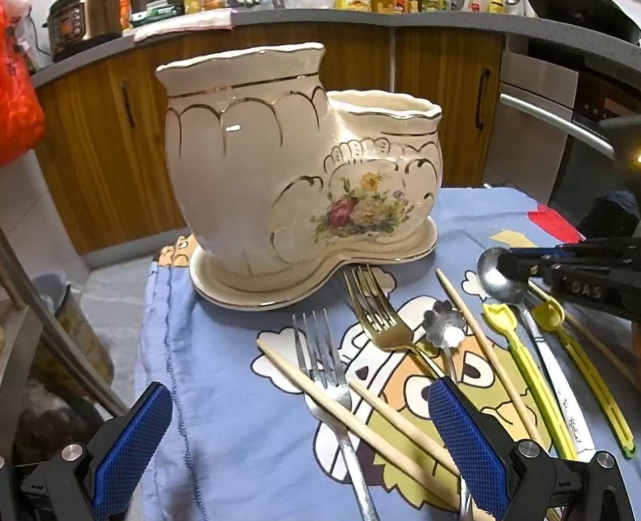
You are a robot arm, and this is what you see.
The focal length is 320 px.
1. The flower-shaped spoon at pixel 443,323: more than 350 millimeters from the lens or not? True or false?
false
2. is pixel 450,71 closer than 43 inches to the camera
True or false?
true
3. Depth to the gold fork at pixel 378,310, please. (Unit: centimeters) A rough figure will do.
approximately 20 centimeters
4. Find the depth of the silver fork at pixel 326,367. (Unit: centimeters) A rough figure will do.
approximately 17 centimeters
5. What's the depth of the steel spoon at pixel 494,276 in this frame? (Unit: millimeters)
approximately 224 millimeters
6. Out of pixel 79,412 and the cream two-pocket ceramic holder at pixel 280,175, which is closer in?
the cream two-pocket ceramic holder at pixel 280,175
